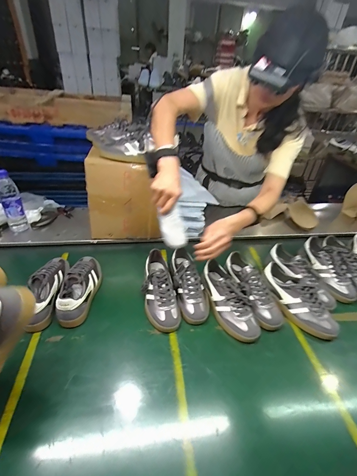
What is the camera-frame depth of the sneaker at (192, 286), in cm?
76.0
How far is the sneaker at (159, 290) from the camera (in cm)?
73.5
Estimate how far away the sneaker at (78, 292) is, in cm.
71.9
